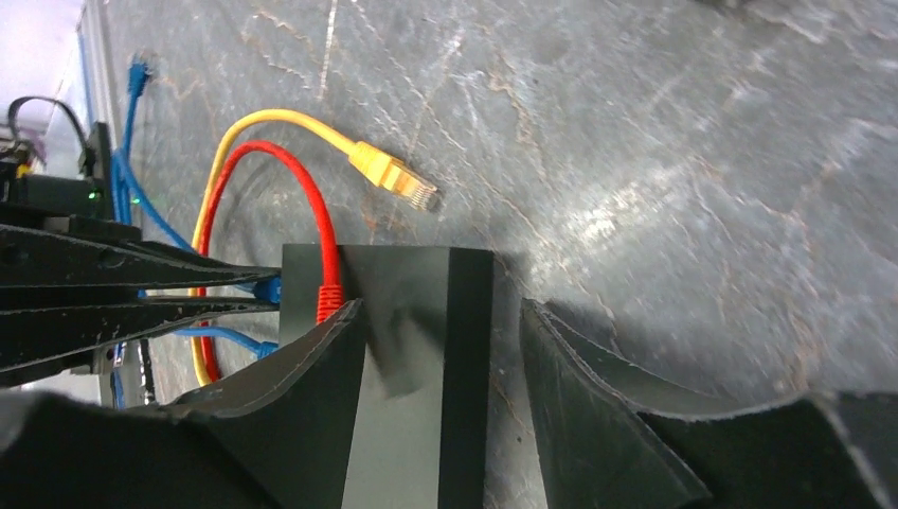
lateral gap to the yellow plug located at (384, 170) (centimetres) = left by 2.4
the yellow plug located at (384, 170) depth value (centimetres) = 18.3
